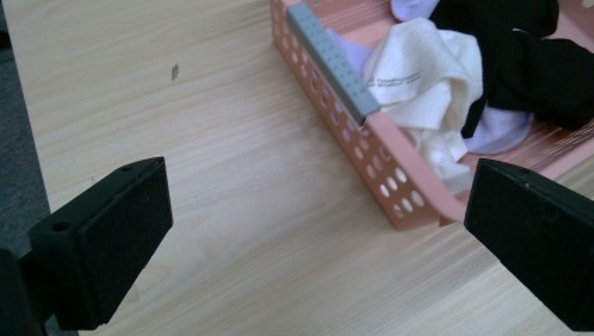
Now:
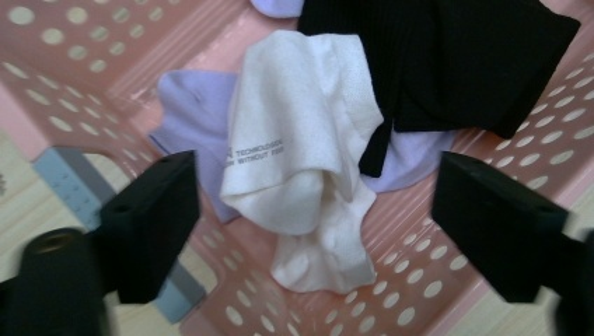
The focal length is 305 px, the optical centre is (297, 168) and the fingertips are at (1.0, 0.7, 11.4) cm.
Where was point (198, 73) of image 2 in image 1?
[348, 39]
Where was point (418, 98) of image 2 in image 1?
[510, 85]
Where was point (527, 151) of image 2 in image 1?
out of view
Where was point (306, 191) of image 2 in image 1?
[440, 96]
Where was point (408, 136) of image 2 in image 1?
[497, 112]
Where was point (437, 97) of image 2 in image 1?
[525, 87]
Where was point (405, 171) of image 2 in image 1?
[492, 139]
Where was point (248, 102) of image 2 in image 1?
[392, 52]
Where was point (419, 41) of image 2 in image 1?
[512, 54]
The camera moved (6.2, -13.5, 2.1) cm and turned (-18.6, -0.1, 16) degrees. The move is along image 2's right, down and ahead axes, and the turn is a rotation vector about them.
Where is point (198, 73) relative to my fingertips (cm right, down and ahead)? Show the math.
Same point in image 1: (348, 39)
Lens distortion: small
With the camera's turn undone = (348, 39) rotated by (18.6, 0.1, -16) degrees = (298, -113)
Shift in y = -113 - 73 = -186 px
Pixels from centre = -113 - 168 = -281 px
Depth = (focal length × move down - pixels from centre × move ahead) / shift = (305 × (-13.5) - (-281) × 2.1) / (-186) = (-4117.5 - (-590.1)) / (-186) = -3527.4 / (-186) = 19.0 cm
Right of the camera = (x - centre x) × depth / focal length = (198 - 297) × 19.0 / 305 = -6.2 cm
Down from the camera = (y - centre y) × depth / focal length = (73 - 168) × 19.0 / 305 = -5.9 cm
From the fingertips = (right, down, depth) - fingertips = (-6.2, -5.9, 19.0) - (1.0, 0.7, 11.4) = (-7.2, -6.6, 7.6) cm
Between the fingers? no
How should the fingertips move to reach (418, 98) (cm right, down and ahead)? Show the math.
Same point in image 1: (510, 85)
Lens distortion: small
With the camera's turn undone = (510, 85) rotated by (18.6, 0.1, -16) degrees = (501, -108)
Shift in y = -108 - 98 = -206 px
Pixels from centre = -108 - 168 = -276 px
Depth = (focal length × move down - pixels from centre × move ahead) / shift = (305 × (-13.5) - (-276) × 2.1) / (-206) = (-4117.5 - (-579.6)) / (-206) = -3537.9 / (-206) = 17.2 cm
Right of the camera = (x - centre x) × depth / focal length = (418 - 297) × 17.2 / 305 = 6.8 cm
Down from the camera = (y - centre y) × depth / focal length = (98 - 168) × 17.2 / 305 = -3.9 cm
From the fingertips = (right, down, depth) - fingertips = (6.8, -3.9, 17.2) - (1.0, 0.7, 11.4) = (5.8, -4.6, 5.8) cm
Between the fingers? no
